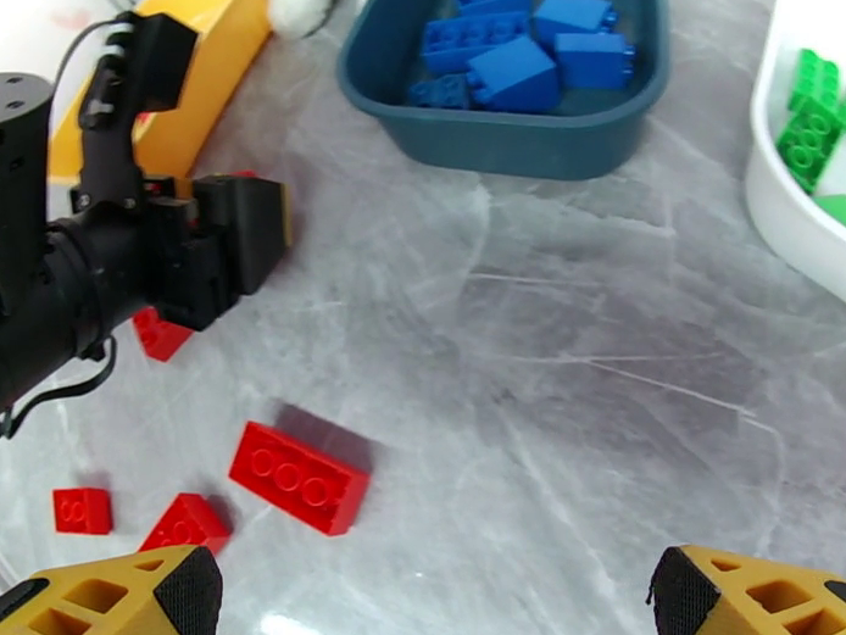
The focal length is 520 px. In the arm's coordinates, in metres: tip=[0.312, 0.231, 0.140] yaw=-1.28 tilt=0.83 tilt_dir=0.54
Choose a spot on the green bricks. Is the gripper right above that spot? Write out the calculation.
Green bricks: pixel (812, 138)
Where the gripper would land: (517, 533)
Error right in the picture: about 0.179 m
Error up in the picture: about 0.176 m
Picture right, in the arm's axes = (cos(yaw), sin(yaw)) = (cos(-1.28), sin(-1.28)) = (0.287, -0.958)
Picture up, in the arm's axes = (-sin(yaw), cos(yaw)) = (0.958, 0.287)
Move = error right * picture right + error up * picture up = 0.179 * (0.287, -0.958) + 0.176 * (0.958, 0.287) = (0.220, -0.121) m
Goal = tip + move = (0.312, 0.231) + (0.220, -0.121) = (0.532, 0.110) m
Length of the move = sqrt(0.220^2 + (-0.121)^2) = 0.251 m
Lined up (within 0.02 m)? 0.251 >= 0.02, so no
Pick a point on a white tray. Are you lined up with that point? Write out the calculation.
White tray: pixel (785, 205)
Where the gripper would land: (517, 533)
Error right in the picture: about 0.129 m
Error up in the picture: about 0.119 m
Picture right, in the arm's axes = (cos(yaw), sin(yaw)) = (cos(-1.28), sin(-1.28)) = (0.287, -0.958)
Picture up, in the arm's axes = (-sin(yaw), cos(yaw)) = (0.958, 0.287)
Move = error right * picture right + error up * picture up = 0.129 * (0.287, -0.958) + 0.119 * (0.958, 0.287) = (0.151, -0.089) m
Goal = tip + move = (0.312, 0.231) + (0.151, -0.089) = (0.463, 0.142) m
Length of the move = sqrt(0.151^2 + (-0.089)^2) = 0.175 m
Lined up (within 0.02 m)? 0.175 >= 0.02, so no
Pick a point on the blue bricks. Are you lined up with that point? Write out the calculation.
Blue bricks: pixel (517, 77)
Where the gripper would land: (517, 533)
Error right in the picture: about 0.019 m
Error up in the picture: about 0.216 m
Picture right, in the arm's axes = (cos(yaw), sin(yaw)) = (cos(-1.28), sin(-1.28)) = (0.287, -0.958)
Picture up, in the arm's axes = (-sin(yaw), cos(yaw)) = (0.958, 0.287)
Move = error right * picture right + error up * picture up = 0.019 * (0.287, -0.958) + 0.216 * (0.958, 0.287) = (0.212, 0.044) m
Goal = tip + move = (0.312, 0.231) + (0.212, 0.044) = (0.524, 0.275) m
Length of the move = sqrt(0.212^2 + 0.044^2) = 0.217 m
Lined up (within 0.02 m)? 0.217 >= 0.02, so no
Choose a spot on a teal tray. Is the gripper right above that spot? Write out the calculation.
Teal tray: pixel (505, 138)
Where the gripper would land: (517, 533)
Error right in the picture: about 0.010 m (measured parallel to the ground, though from here the point appears left of the landing spot)
Error up in the picture: about 0.162 m
Picture right, in the arm's axes = (cos(yaw), sin(yaw)) = (cos(-1.28), sin(-1.28)) = (0.287, -0.958)
Picture up, in the arm's axes = (-sin(yaw), cos(yaw)) = (0.958, 0.287)
Move = error right * picture right + error up * picture up = 0.010 * (0.287, -0.958) + 0.162 * (0.958, 0.287) = (0.158, 0.037) m
Goal = tip + move = (0.312, 0.231) + (0.158, 0.037) = (0.470, 0.268) m
Length of the move = sqrt(0.158^2 + 0.037^2) = 0.162 m
Lined up (within 0.02 m)? 0.162 >= 0.02, so no
